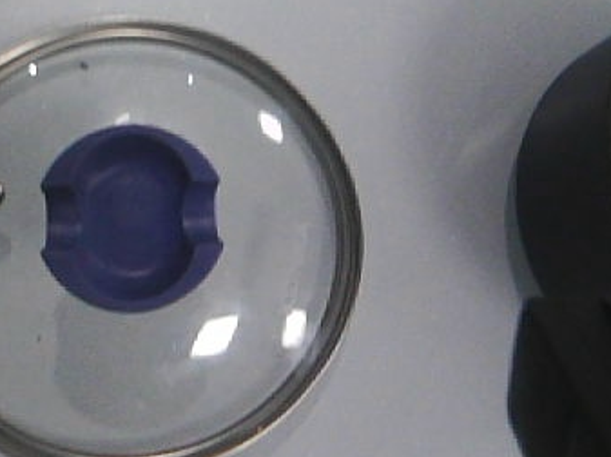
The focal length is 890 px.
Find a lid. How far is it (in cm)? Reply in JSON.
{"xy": [127, 200], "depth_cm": 29.1}
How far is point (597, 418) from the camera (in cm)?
8.7
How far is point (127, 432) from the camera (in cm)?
32.0
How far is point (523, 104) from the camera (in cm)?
37.1
